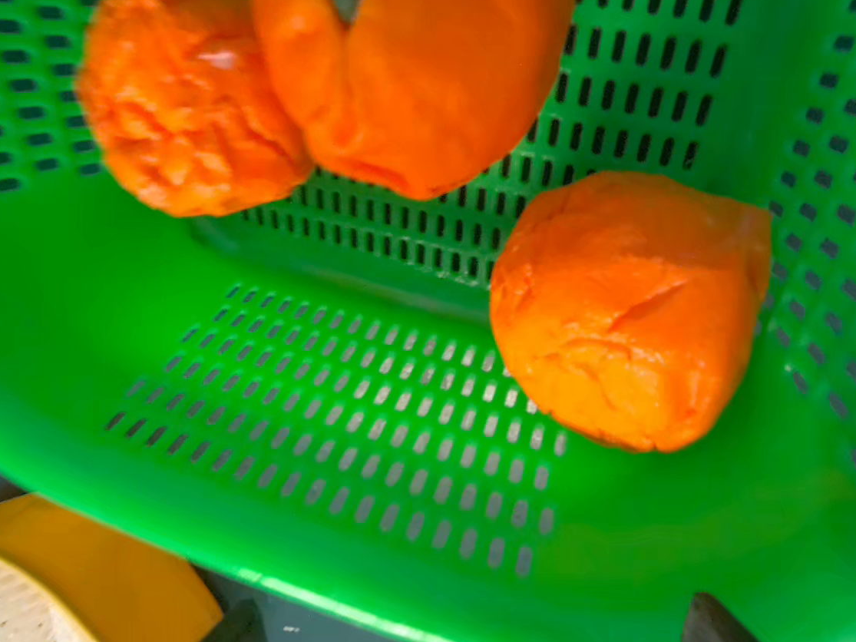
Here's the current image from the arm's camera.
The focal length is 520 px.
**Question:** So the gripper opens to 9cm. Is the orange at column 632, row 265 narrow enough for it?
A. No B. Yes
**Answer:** B. Yes

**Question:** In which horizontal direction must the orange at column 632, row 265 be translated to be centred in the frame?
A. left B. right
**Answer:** A. left

